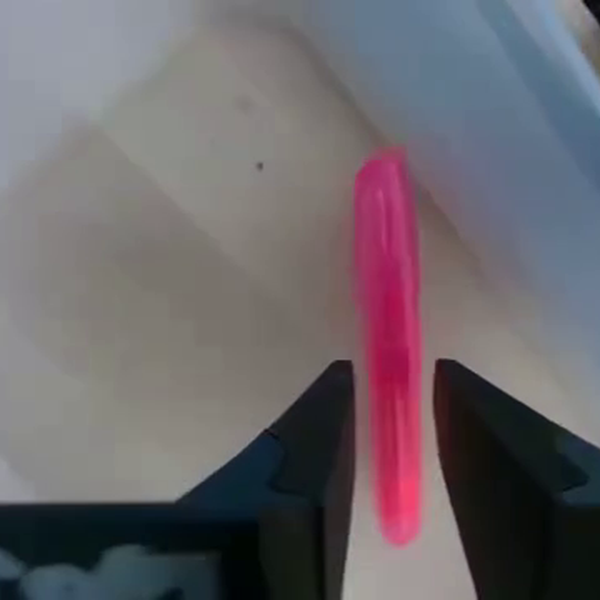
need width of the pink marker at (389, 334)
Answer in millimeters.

My estimate is 13 mm.

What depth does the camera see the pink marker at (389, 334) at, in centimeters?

12.2 cm or so.

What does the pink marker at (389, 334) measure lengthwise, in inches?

Somewhere around 3.6 in.

